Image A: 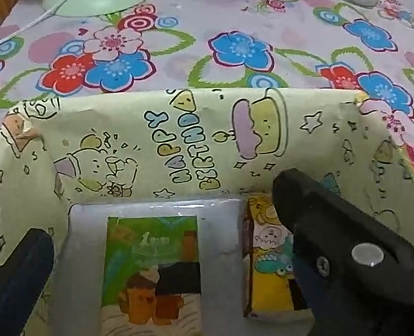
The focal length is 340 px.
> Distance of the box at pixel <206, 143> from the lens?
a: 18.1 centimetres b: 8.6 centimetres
a
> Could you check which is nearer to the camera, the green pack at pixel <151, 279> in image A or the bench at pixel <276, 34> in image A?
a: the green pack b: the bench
a
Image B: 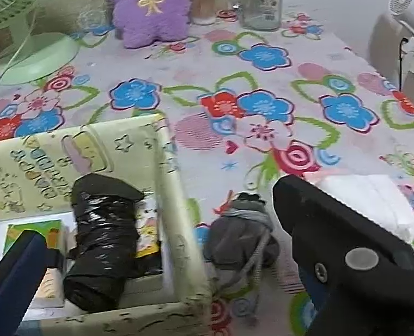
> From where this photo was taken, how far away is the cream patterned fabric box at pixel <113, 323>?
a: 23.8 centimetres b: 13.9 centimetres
b
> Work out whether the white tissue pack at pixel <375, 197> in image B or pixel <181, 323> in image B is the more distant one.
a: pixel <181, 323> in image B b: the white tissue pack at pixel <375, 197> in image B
b
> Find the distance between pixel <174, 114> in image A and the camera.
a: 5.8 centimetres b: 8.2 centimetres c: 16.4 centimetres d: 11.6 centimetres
c
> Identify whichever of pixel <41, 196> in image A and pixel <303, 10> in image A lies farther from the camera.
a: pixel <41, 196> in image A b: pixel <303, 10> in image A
b
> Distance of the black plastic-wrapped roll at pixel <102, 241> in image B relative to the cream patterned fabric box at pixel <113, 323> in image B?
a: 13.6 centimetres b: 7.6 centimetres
b
